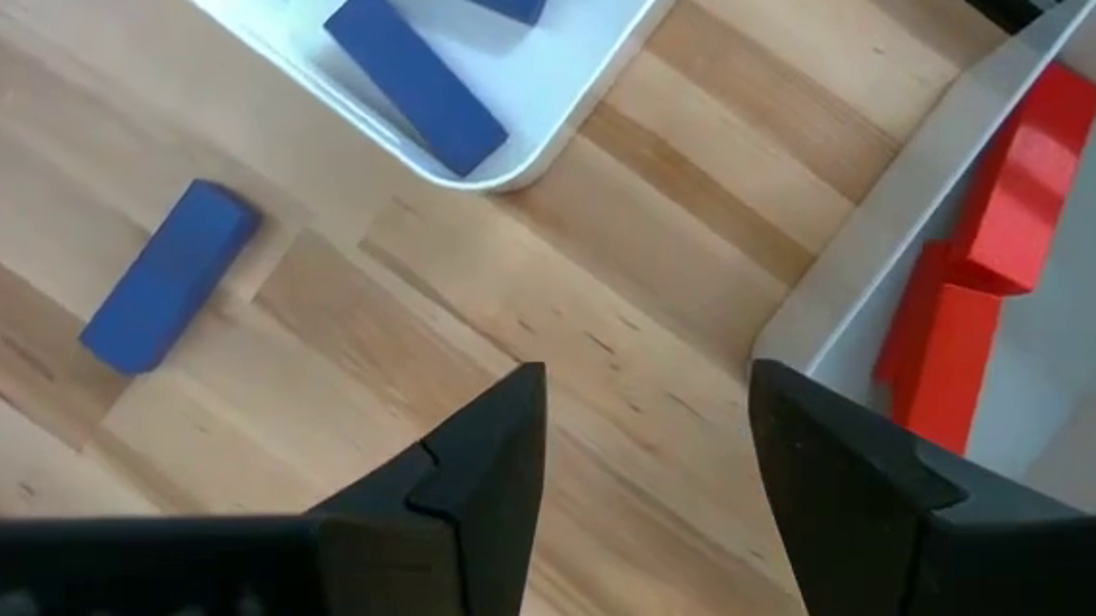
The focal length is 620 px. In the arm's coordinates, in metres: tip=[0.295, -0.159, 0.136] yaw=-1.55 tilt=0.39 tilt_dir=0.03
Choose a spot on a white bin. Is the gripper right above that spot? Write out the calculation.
White bin: at (1089, 418)
Going straight down, the gripper lands at: (624, 334)
Offset right in the image ~ 0.195 m
Offset up in the image ~ -0.036 m
Image right, in the arm's axes = (cos(yaw), sin(yaw)) = (cos(-1.55), sin(-1.55)) = (0.021, -1.000)
Image up, in the arm's axes = (-sin(yaw), cos(yaw)) = (1.000, 0.021)
Move = offset right * image right + offset up * image up = 0.195 * (0.021, -1.000) + (-0.036) * (1.000, 0.021) = (-0.032, -0.196) m
New position = tip + move = (0.295, -0.159) + (-0.032, -0.196) = (0.263, -0.355) m
Length of the move = sqrt((-0.032)**2 + (-0.196)**2) = 0.199 m
Lined up (within 0.02 m)? 0.199 >= 0.02, so no
